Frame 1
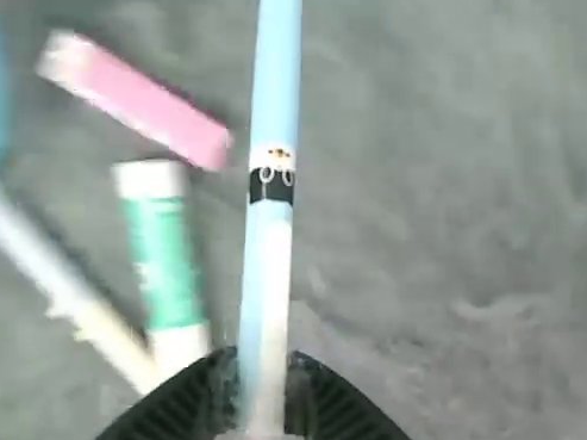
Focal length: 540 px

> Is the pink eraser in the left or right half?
left
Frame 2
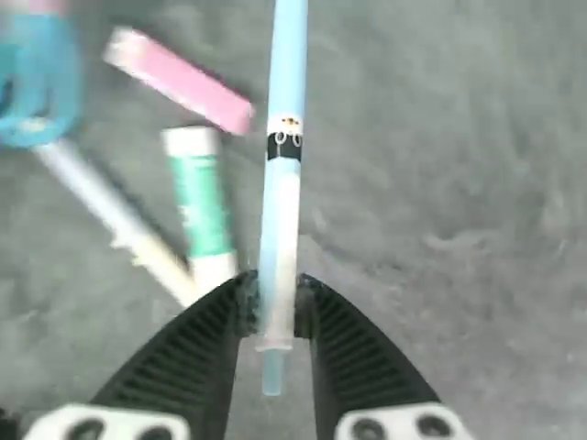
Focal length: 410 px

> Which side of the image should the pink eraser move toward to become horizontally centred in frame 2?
right
